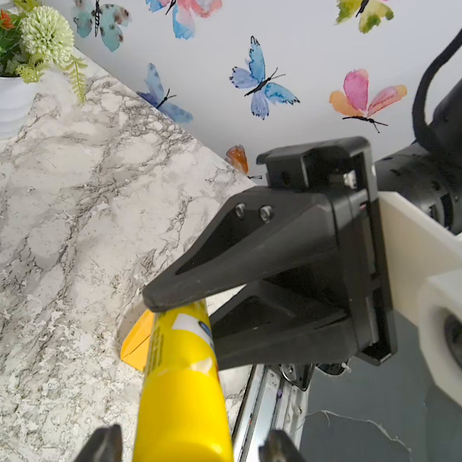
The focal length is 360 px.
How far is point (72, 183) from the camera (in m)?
0.549
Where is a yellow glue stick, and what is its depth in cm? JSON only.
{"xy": [183, 458], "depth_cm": 8.4}
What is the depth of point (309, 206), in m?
0.136
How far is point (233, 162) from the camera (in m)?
0.828
